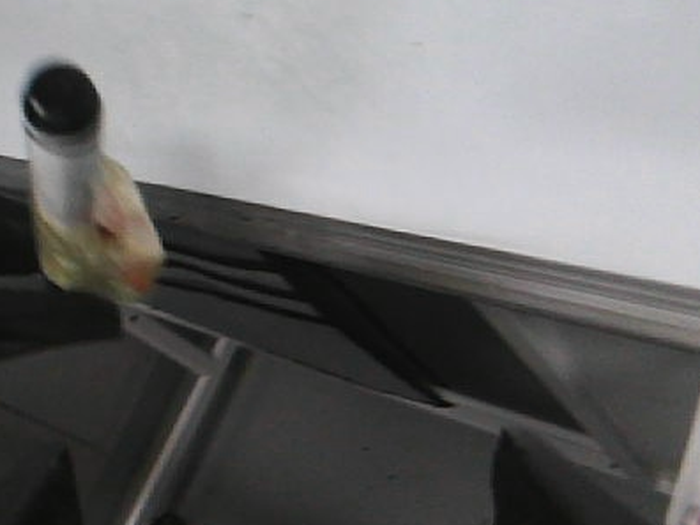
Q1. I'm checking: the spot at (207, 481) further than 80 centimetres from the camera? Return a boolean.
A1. true

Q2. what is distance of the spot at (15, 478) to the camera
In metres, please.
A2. about 0.096 metres

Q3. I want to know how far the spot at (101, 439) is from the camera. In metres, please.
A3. about 1.331 metres

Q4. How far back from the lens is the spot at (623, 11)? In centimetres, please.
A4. about 23.6 centimetres

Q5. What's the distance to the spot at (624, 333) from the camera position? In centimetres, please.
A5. about 26.9 centimetres

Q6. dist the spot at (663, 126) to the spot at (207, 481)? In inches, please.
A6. about 49.1 inches

